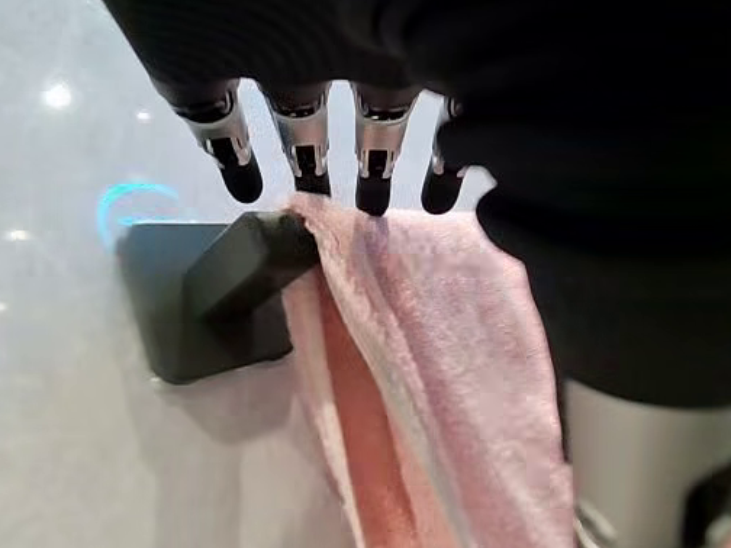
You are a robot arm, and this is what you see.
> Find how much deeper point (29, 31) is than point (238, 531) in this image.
about 3.8 cm
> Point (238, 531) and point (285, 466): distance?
about 3.5 cm
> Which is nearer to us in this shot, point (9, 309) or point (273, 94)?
point (273, 94)
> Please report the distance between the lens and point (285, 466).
about 22.5 cm
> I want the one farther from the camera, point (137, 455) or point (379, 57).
point (137, 455)
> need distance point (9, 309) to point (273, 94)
about 14.7 cm
